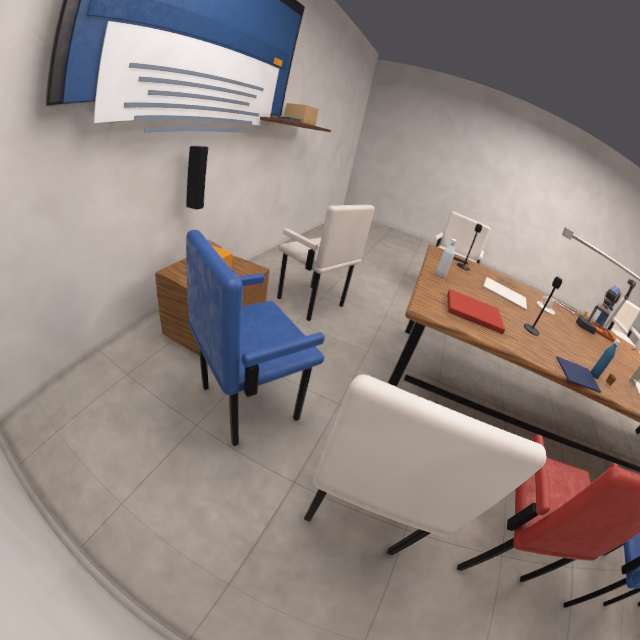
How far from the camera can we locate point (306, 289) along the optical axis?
9.484 ft

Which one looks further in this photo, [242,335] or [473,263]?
[473,263]

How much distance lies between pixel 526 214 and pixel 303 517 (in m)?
5.727

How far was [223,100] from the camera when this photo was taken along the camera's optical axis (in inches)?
63.94

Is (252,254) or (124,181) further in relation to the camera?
(252,254)

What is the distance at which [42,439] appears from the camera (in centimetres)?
105.3

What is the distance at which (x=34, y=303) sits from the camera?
1134 millimetres

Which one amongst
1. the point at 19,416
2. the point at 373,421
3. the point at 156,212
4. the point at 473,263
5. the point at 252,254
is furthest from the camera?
the point at 252,254

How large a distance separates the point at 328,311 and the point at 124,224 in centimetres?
177.5

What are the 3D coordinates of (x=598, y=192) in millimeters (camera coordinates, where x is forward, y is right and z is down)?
(3474, 5071, -2321)

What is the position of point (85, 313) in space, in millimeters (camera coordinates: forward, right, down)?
(1517, -1489, -41)

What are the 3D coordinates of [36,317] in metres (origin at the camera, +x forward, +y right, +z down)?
(1.168, -1.594, -0.014)

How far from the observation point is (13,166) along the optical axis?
0.740 metres

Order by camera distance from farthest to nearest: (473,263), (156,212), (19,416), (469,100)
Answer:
(469,100), (473,263), (156,212), (19,416)

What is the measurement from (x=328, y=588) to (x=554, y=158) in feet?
20.749

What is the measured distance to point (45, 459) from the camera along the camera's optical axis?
979mm

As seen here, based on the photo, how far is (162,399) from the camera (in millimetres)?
1535

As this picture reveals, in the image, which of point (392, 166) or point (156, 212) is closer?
point (156, 212)

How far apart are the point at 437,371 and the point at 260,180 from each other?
2.412m

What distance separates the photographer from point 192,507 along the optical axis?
1090 millimetres

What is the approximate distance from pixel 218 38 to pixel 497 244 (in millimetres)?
5386

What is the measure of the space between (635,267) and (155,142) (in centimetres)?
762.8

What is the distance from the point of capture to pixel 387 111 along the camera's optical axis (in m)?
4.545
